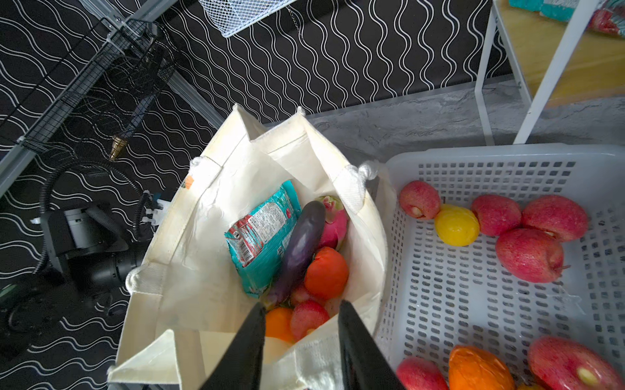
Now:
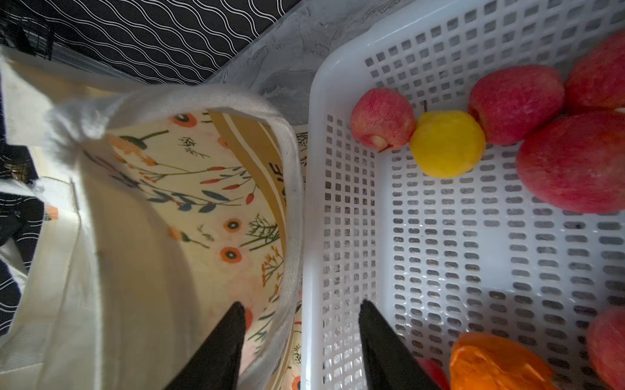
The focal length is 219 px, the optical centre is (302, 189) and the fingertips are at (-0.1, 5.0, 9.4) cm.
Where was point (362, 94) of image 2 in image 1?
[410, 181]
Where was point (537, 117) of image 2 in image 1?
[507, 224]
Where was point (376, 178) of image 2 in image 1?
[404, 235]
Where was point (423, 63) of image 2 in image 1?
[450, 177]
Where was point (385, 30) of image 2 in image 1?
[435, 154]
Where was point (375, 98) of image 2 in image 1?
[421, 186]
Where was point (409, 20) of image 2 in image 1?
[449, 154]
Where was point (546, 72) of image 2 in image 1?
[513, 203]
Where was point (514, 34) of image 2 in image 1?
[499, 180]
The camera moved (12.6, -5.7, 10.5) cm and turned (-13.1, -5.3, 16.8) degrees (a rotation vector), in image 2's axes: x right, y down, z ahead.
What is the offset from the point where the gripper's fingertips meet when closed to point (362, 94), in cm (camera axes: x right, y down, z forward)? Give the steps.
Same point in image 1: (410, 181)
Lens distortion: small
With the camera's turn undone = (410, 181) rotated by (13.1, 5.3, -16.8) degrees = (427, 90)
Shift in x = 427 - 362 = 65 px
Pixels from centre = 427 - 302 = 125 px
Depth = (focal length * move right - pixels from centre * move ahead) / shift = (219 * 12.6 - 125 * 10.5) / 65 = (2759.4 - 1312.5) / 65 = 1446.9 / 65 = 22.3 cm
Right of the camera: about 6.2 cm
Down from the camera: about -9.1 cm
From the fingertips = (right, down, depth) - fingertips = (6.2, -9.1, 22.3) - (-0.1, 5.0, 9.4) = (6.3, -14.1, 12.9) cm
Between the fingers? no
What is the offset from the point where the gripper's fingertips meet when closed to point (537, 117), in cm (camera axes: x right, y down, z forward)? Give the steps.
Same point in image 1: (507, 224)
Lens distortion: small, but non-square pixels can throw off triangulation
Depth: about 15.3 cm
Right of the camera: about 16.5 cm
Down from the camera: about -4.7 cm
From the fingertips = (right, down, depth) - fingertips = (16.5, -4.7, 15.3) - (-0.1, 5.0, 9.4) = (16.6, -9.7, 5.9) cm
Between the fingers? no
